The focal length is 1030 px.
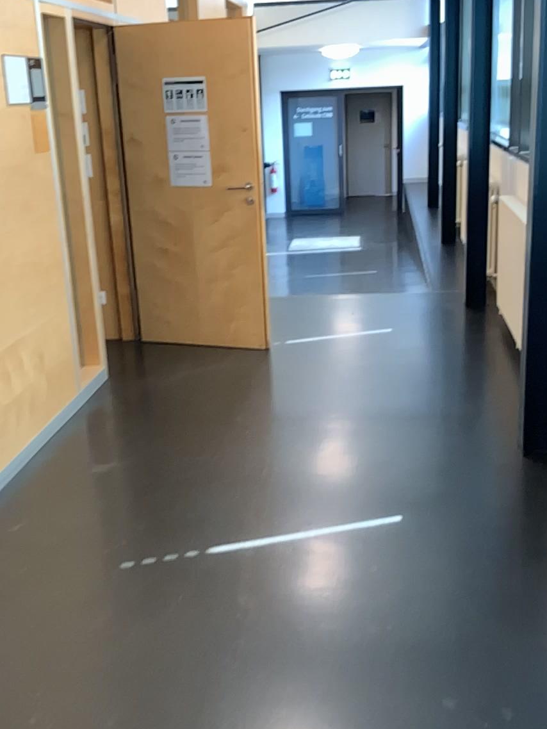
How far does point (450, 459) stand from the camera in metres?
4.44

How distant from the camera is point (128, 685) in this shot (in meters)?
2.88

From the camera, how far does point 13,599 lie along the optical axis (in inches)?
134

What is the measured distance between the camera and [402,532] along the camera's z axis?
12.4 feet

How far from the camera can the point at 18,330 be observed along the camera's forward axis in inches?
186

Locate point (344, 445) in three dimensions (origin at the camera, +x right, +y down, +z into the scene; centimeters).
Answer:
(33, 37, 469)

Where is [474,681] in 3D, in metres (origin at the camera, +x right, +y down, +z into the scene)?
(0.56, 0.88, 2.81)

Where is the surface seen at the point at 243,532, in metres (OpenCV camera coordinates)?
(-0.11, 0.63, 3.85)

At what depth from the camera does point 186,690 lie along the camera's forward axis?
2840 mm

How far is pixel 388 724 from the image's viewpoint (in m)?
2.63

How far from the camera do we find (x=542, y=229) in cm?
425

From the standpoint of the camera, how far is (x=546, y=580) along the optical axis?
335 centimetres
